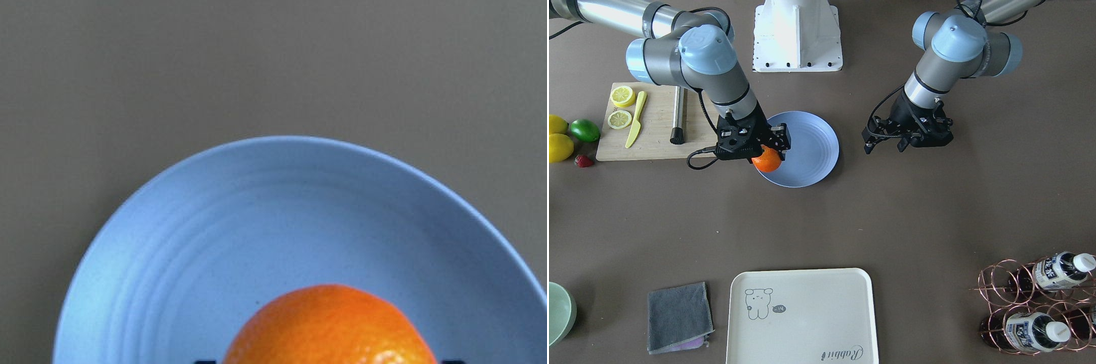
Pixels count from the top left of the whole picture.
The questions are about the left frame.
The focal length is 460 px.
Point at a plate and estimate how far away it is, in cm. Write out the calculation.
Location: (266, 225)
Endpoints: (87, 250), (515, 250)
Span in pixels = 515 − 87 = 428 px
Actual span ≈ 18.8 cm
Depth = focal length × actual span / span in pixels = 460 × 18.8 / 428 = 20.2 cm
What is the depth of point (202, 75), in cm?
24.3
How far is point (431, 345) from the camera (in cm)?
20.4
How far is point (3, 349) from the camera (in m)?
0.256
